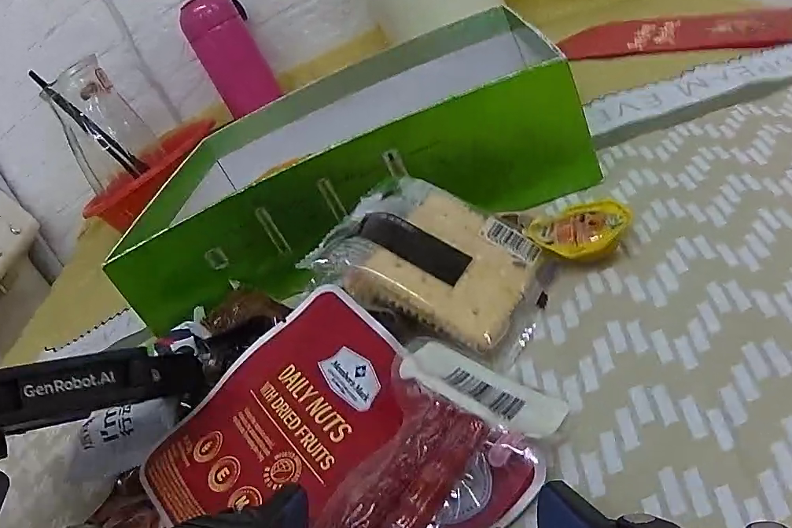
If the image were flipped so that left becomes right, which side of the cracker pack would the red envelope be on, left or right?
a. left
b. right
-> a.
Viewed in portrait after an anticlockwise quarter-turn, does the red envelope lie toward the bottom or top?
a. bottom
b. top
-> b.
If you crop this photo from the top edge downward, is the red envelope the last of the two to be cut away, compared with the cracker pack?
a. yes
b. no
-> b.
